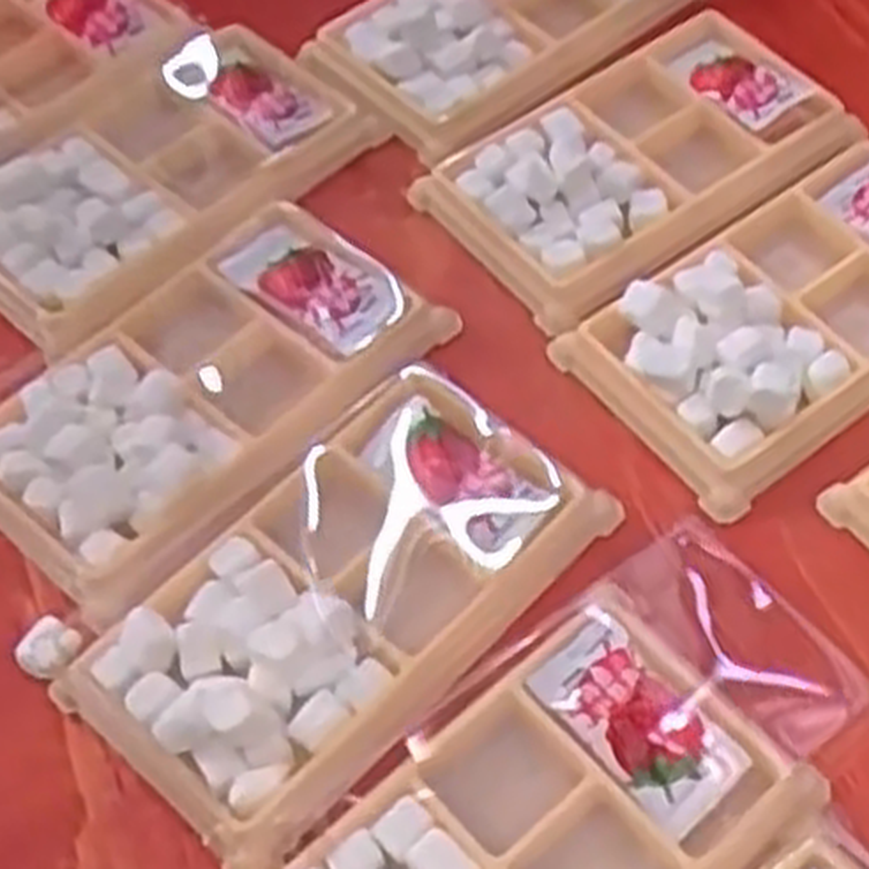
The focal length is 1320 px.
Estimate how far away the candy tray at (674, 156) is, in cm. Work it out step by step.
Edges: (480, 263), (790, 63)
Real size: about 12.4 cm
Size in pixels = sqrt((790 - 480)^2 + (263 - 63)^2) = 369 px
Distance from the camera = focal length * real size / size in pixels = 1320 * 12.4 / 369 = 44.4 cm
